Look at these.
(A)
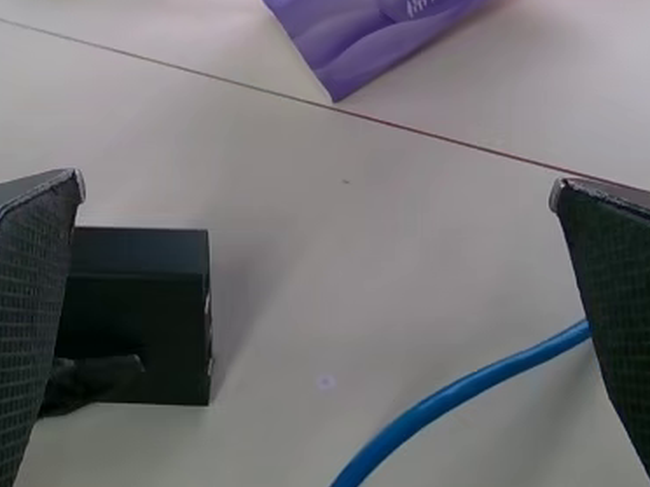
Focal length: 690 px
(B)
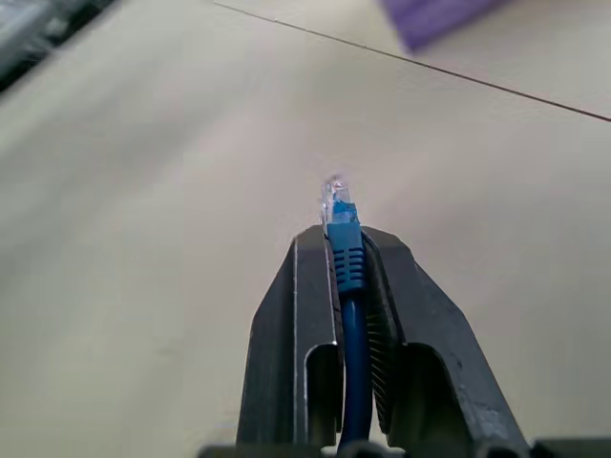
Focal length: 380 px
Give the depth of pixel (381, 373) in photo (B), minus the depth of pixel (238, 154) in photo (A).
-217 millimeters
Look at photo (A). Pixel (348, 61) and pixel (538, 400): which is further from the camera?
pixel (348, 61)
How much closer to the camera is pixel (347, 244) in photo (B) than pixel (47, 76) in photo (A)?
277 millimeters
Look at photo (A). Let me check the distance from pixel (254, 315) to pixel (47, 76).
218 millimeters
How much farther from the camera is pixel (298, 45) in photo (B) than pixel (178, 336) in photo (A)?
108 millimeters
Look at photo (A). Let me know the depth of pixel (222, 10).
355 millimeters
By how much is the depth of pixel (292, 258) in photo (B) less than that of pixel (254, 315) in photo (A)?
151 millimeters
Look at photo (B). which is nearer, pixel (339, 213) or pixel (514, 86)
pixel (339, 213)
